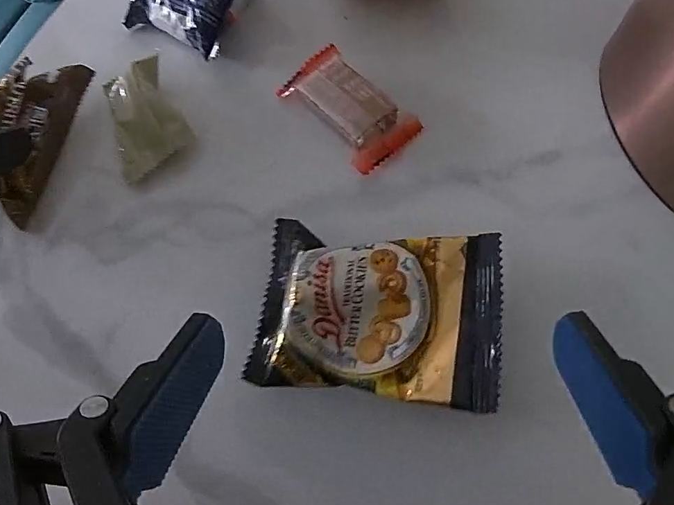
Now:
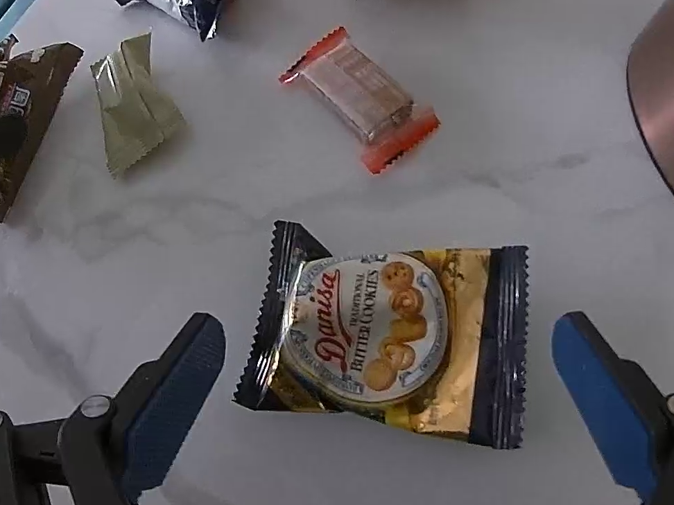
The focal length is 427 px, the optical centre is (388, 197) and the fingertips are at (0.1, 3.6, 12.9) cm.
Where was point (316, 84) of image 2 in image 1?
[310, 96]
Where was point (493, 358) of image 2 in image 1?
[472, 332]
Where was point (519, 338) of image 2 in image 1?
[495, 314]
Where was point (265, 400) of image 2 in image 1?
[271, 376]
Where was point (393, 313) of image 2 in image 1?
[380, 294]
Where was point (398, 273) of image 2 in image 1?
[384, 259]
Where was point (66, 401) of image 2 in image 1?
[84, 391]
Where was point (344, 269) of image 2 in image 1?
[337, 256]
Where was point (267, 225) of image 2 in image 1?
[269, 224]
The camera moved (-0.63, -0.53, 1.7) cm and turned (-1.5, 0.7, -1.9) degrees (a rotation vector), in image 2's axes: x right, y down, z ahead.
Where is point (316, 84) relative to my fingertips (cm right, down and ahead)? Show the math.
In image 1: (310, 96)
Lens distortion: small
Corrected for the turn = (310, 96) rotated by (1.5, -0.7, 1.9) degrees = (308, 81)
Disparity in x = 308 - 316 = -8 px, too small to triangulate
Estimated depth ≈ 15.7 cm
Right of the camera ≈ -2.7 cm
Down from the camera ≈ -4.3 cm
Offset = (right, down, depth) - fingertips = (-2.7, -4.3, 15.7) - (0.1, 3.6, 12.9) = (-2.8, -7.9, 2.8) cm
Is that point where the fingertips would close? no
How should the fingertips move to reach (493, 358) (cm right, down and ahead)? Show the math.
In image 1: (472, 332)
Lens distortion: too large to triangulate
Estimated depth ≈ 11.0 cm
Right of the camera ≈ 2.9 cm
Down from the camera ≈ 4.5 cm
Offset = (right, down, depth) - fingertips = (2.9, 4.5, 11.0) - (0.1, 3.6, 12.9) = (2.8, 0.9, -1.9) cm
Is that point where the fingertips would close? maybe
